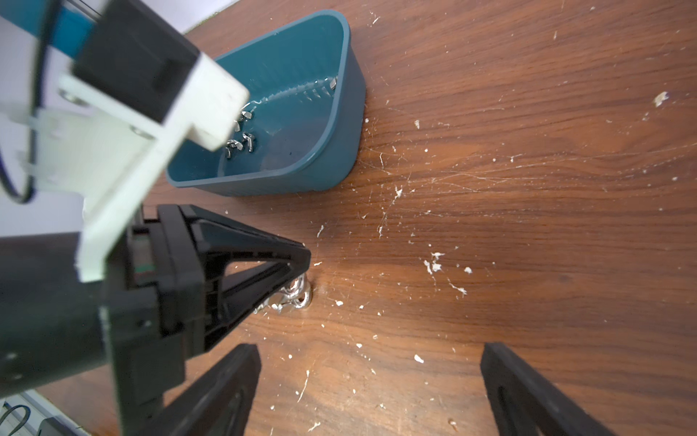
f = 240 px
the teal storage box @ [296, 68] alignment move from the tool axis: 3in to the left, then 4in up
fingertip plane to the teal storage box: 11in
